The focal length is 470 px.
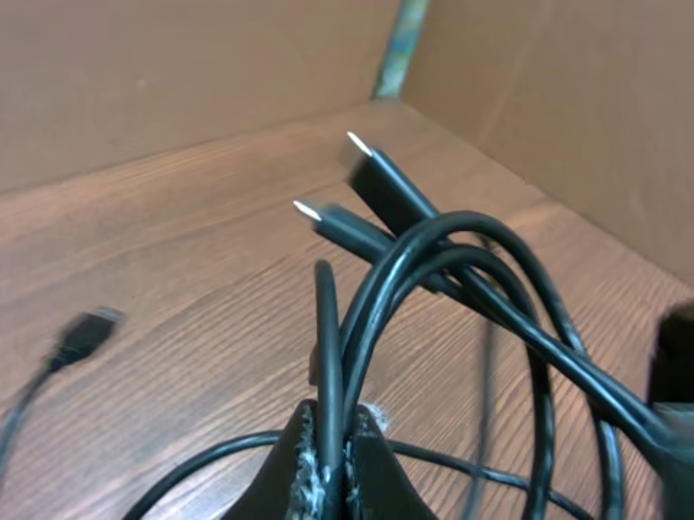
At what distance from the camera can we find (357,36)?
80.9 cm

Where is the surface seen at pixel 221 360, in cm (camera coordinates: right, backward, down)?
(-12.2, -45.5, 9.8)

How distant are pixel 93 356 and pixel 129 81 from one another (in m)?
0.34

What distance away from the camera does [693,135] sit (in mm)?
654

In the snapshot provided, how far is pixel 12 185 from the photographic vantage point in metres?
0.54

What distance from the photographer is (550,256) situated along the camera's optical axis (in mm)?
702

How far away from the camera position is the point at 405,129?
2.919ft

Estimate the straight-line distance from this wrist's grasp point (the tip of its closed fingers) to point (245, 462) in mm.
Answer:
337

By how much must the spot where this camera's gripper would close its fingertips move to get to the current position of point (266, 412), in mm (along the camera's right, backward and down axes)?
(-71, -333, 106)

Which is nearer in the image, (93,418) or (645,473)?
(93,418)

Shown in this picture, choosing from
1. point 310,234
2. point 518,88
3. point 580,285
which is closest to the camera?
point 310,234

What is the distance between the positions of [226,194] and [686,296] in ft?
2.28

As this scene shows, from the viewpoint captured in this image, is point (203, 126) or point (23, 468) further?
point (203, 126)

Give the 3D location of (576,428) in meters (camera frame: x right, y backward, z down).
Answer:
(0.241, -0.494, 0.177)

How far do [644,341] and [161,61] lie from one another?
2.359 feet

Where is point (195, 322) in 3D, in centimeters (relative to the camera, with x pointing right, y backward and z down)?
(-15.5, -47.8, 6.4)

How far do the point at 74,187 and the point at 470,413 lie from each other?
1.758 feet

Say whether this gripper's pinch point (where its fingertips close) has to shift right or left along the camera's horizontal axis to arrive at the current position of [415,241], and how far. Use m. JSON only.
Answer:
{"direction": "right", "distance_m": 0.018}

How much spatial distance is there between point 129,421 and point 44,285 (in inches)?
7.14

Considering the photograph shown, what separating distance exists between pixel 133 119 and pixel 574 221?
0.69 meters

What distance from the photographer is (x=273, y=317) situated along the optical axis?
0.51 metres

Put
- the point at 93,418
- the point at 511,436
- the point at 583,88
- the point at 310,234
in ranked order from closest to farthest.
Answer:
the point at 93,418 → the point at 511,436 → the point at 310,234 → the point at 583,88

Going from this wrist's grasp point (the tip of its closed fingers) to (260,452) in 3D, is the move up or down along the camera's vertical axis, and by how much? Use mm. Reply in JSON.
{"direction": "down", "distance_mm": 132}

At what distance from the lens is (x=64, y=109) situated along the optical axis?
0.54 m

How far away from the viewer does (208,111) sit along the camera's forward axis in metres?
0.69

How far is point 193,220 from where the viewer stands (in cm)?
58.4

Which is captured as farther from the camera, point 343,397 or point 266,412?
point 266,412
